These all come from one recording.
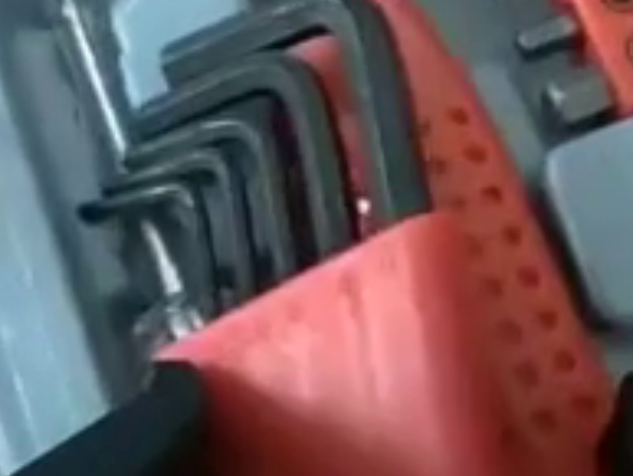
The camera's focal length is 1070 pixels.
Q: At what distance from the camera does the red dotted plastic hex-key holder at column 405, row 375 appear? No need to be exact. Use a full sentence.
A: The distance between the lens and the red dotted plastic hex-key holder at column 405, row 375 is 95 millimetres.
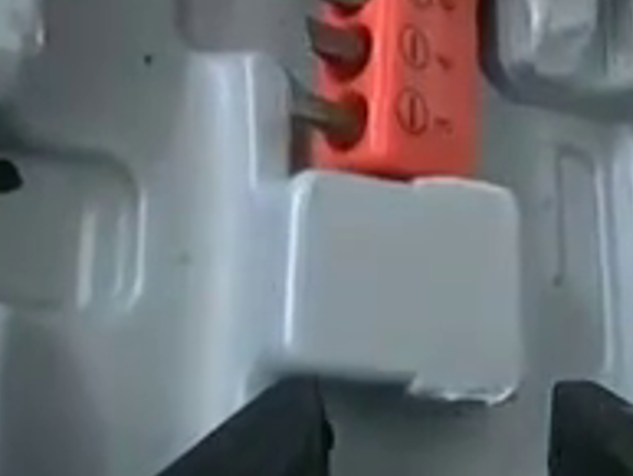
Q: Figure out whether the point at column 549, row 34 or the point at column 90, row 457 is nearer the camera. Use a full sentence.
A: The point at column 90, row 457 and the point at column 549, row 34 differ in depth, and the closer of them is the point at column 90, row 457.
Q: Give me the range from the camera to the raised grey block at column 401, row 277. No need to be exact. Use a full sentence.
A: Looking through the camera, the raised grey block at column 401, row 277 is about 113 millimetres away.
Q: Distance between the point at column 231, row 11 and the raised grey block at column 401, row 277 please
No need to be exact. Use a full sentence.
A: The raised grey block at column 401, row 277 lies at a distance from the point at column 231, row 11 of about 38 millimetres.
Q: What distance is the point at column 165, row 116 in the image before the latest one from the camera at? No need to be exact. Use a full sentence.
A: Relative to the camera, the point at column 165, row 116 in the image before the latest one sits at a depth of 117 millimetres.
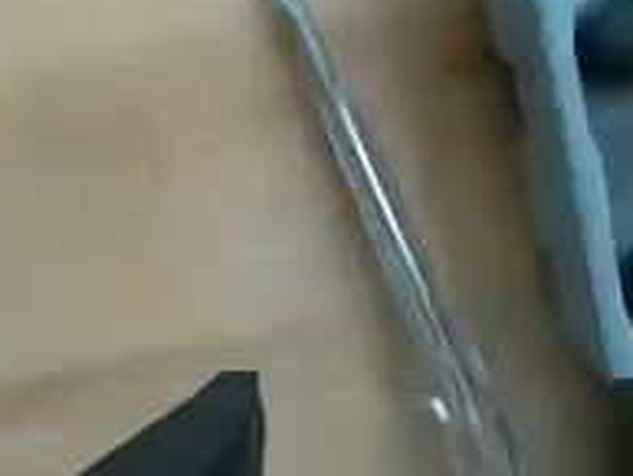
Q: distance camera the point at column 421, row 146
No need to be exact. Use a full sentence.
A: From the lens, the point at column 421, row 146 is about 157 millimetres away.
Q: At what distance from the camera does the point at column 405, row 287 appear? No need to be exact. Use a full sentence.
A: Along the camera's viewing axis, the point at column 405, row 287 is 158 millimetres out.
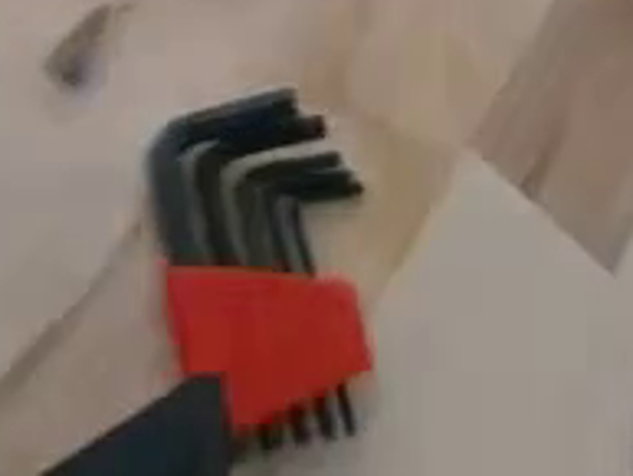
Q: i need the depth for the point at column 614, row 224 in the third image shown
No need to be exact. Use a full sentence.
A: The distance from the camera to the point at column 614, row 224 in the third image shown comes out to 151 millimetres.
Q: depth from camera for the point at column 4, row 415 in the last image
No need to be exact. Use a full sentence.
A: From the lens, the point at column 4, row 415 in the last image is about 166 millimetres away.
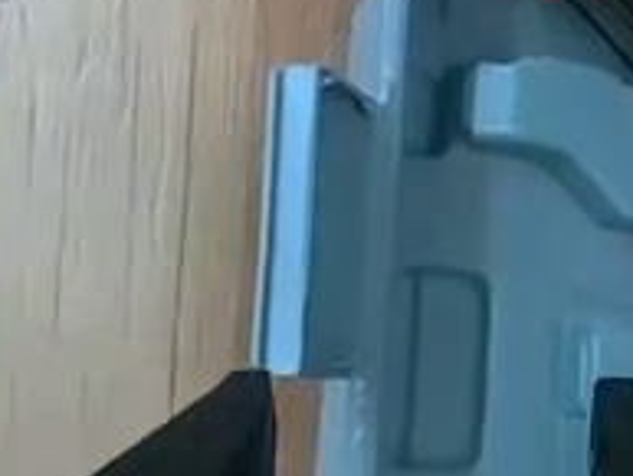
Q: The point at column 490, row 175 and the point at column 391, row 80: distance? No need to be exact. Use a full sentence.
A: In the real scene, the point at column 490, row 175 and the point at column 391, row 80 are separated by 29 millimetres, point to point.
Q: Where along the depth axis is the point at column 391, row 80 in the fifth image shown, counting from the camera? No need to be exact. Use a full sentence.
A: In camera coordinates, the point at column 391, row 80 in the fifth image shown has a depth of 154 millimetres.
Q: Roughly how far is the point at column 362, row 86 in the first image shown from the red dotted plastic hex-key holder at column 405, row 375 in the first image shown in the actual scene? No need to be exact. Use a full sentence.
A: The distance of the point at column 362, row 86 in the first image shown from the red dotted plastic hex-key holder at column 405, row 375 in the first image shown is about 30 millimetres.
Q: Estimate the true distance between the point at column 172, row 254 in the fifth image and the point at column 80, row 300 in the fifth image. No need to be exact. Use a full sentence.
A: A string stretched from the point at column 172, row 254 in the fifth image to the point at column 80, row 300 in the fifth image would measure 16 millimetres.
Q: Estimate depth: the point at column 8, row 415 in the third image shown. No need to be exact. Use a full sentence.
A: Measured from the camera, the point at column 8, row 415 in the third image shown is 146 millimetres away.
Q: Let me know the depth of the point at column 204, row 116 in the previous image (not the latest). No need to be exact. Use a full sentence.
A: The point at column 204, row 116 in the previous image (not the latest) appears at a camera distance of 188 millimetres.
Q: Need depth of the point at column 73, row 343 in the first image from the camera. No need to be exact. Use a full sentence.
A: The image puts the point at column 73, row 343 in the first image at a depth of 115 millimetres.
